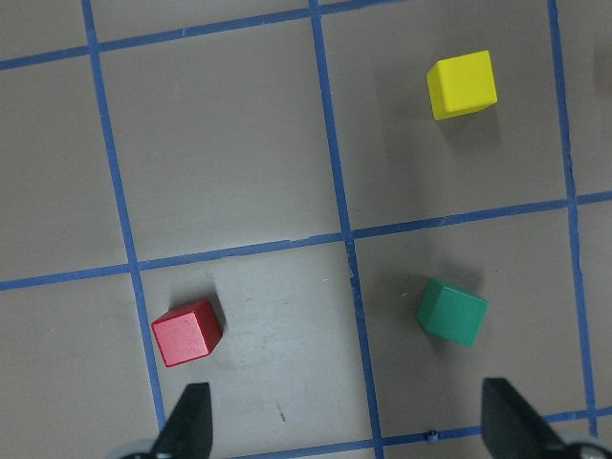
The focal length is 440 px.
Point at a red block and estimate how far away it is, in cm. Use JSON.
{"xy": [187, 334], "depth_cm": 44.7}
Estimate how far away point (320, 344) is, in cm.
49.6
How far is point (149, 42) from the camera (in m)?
0.472
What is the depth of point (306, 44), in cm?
46.8
